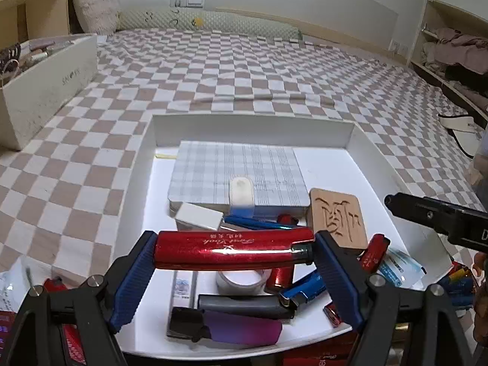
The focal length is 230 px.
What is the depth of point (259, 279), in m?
0.160
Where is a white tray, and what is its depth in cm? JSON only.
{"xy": [336, 156], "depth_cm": 33.9}
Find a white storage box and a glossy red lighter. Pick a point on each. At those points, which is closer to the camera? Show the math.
White storage box: pixel (56, 74), depth ~ 30.2 cm
Glossy red lighter: pixel (247, 249), depth ~ 10.5 cm
Depths: 10.5 < 30.2
Answer: glossy red lighter
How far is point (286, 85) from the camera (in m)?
0.506
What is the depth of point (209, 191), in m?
0.231
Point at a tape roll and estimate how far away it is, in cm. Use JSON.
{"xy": [231, 281], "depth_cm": 15.8}
